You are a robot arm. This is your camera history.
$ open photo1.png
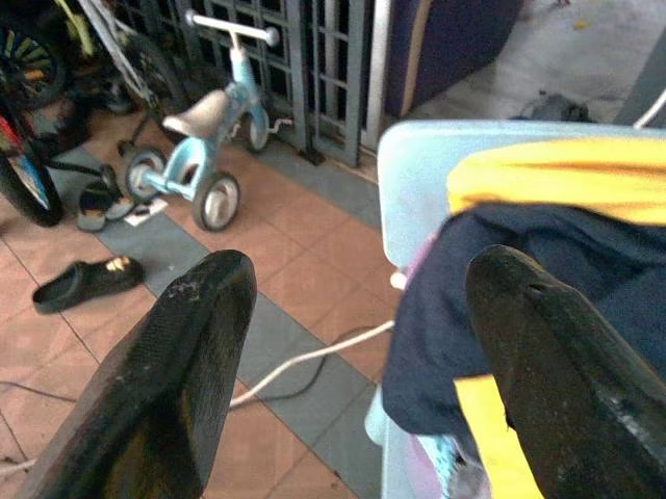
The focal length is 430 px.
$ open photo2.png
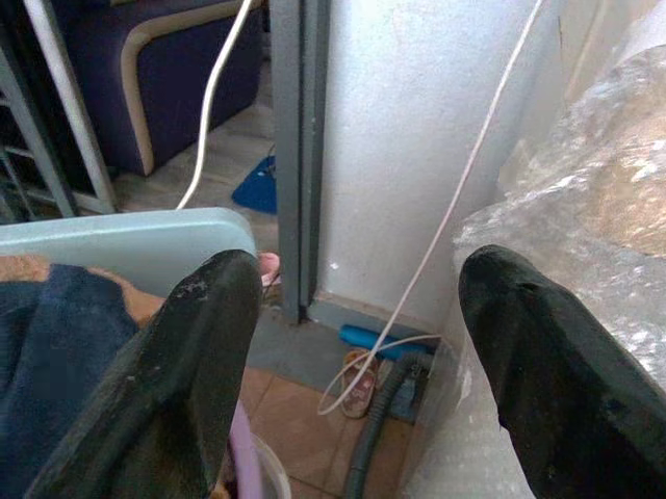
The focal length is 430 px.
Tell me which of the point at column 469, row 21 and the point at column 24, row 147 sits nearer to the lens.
the point at column 469, row 21

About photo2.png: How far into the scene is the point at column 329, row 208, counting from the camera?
87.2 centimeters

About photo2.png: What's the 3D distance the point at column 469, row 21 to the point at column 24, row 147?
105.5 centimeters

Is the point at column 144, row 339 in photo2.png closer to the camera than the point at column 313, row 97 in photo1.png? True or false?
true

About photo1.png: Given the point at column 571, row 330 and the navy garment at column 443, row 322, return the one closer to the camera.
the point at column 571, row 330

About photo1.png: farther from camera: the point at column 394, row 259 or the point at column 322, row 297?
the point at column 322, row 297

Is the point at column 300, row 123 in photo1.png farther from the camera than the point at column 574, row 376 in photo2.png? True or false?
true

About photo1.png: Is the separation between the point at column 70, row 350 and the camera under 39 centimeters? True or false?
false

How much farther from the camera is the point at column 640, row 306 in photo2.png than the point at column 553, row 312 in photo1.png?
7.8 centimeters

